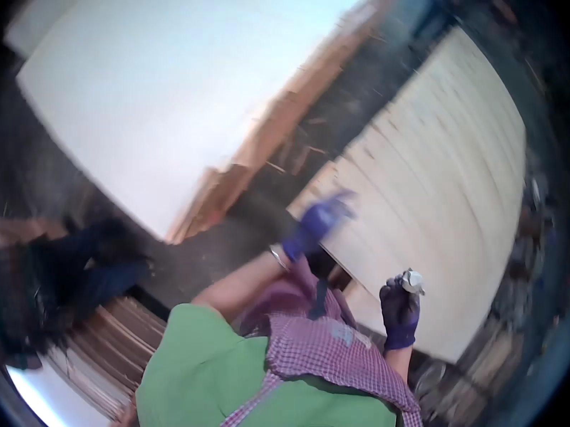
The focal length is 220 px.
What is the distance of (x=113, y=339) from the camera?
650mm

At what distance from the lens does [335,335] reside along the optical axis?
260 millimetres

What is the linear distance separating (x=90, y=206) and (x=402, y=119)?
199.9cm

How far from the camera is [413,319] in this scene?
0.341 meters

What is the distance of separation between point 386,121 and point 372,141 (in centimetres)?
14.3

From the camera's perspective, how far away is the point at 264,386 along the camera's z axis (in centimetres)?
16.1

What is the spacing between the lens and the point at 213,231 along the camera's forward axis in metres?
1.302

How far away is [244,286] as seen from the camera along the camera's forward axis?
0.373 meters

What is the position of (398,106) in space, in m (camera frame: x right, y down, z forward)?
(0.536, -0.491, 0.833)

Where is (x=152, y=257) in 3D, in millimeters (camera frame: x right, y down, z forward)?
(-845, 292, 1202)

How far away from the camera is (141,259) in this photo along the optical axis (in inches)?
46.68

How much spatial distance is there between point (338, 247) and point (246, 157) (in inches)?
22.73

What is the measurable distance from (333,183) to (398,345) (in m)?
0.592

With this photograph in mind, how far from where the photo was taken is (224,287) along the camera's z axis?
0.371 m

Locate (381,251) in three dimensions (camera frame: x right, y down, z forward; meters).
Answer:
(0.385, 0.151, 0.801)

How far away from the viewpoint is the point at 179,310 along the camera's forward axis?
29.1 cm

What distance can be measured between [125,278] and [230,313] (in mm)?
1174
